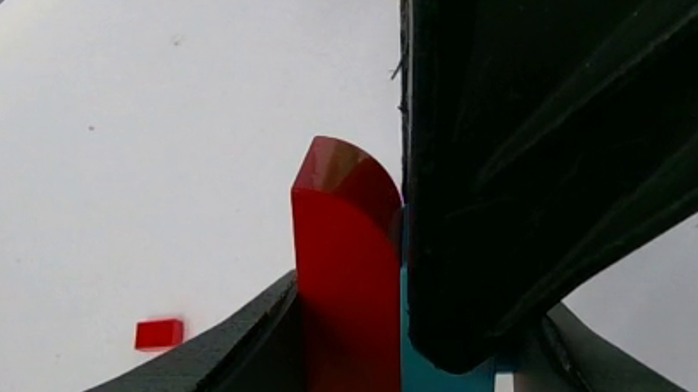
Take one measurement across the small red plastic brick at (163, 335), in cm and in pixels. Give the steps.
True size: about 2.6 cm
Edge pixels: (136, 335), (183, 335)
Size in pixels = 183 - 136 = 47 px
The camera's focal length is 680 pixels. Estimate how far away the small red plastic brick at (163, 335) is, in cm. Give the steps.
Distance = focal length * true size / size in pixels = 680 * 2.6 / 47 = 37.6 cm
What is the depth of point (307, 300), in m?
0.127
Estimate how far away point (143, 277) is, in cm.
41.3
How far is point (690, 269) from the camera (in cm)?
37.7
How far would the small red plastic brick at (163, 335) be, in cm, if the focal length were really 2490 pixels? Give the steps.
Distance = focal length * true size / size in pixels = 2490 * 2.6 / 47 = 137.7 cm
